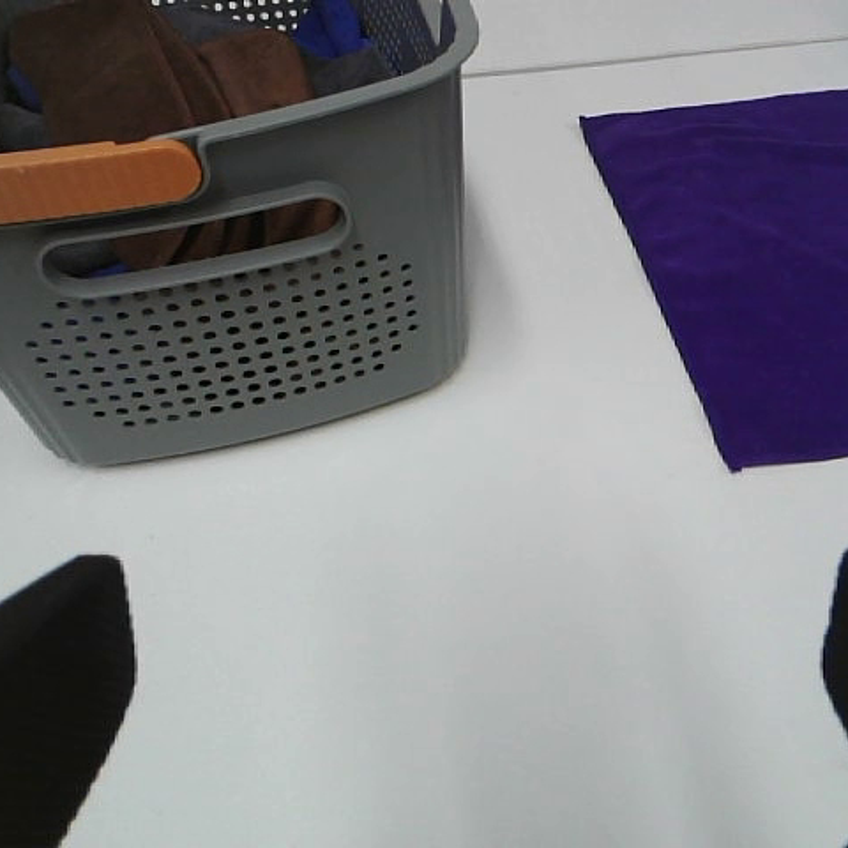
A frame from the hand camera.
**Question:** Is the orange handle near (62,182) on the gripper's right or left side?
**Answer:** Should be left.

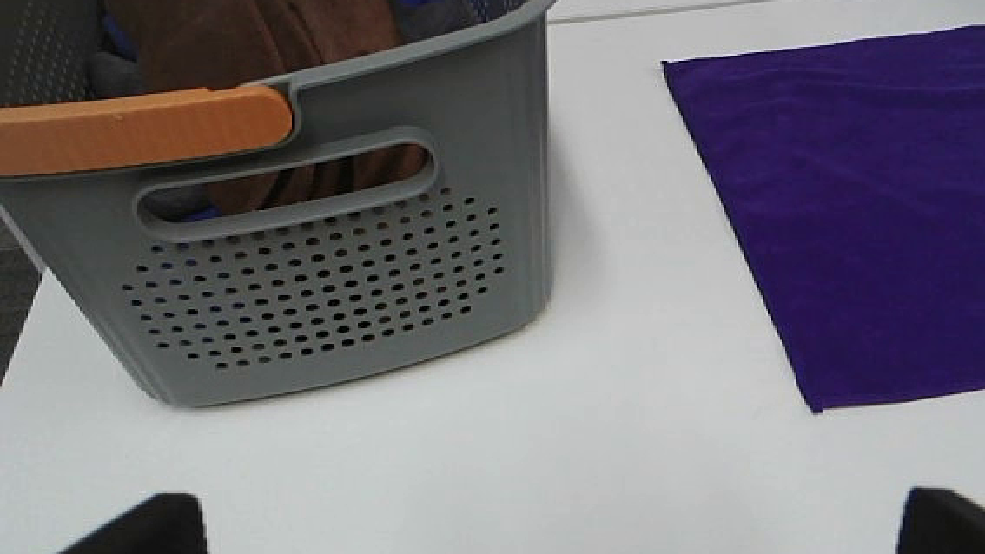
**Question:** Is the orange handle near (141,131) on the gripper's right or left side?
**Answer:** Should be left.

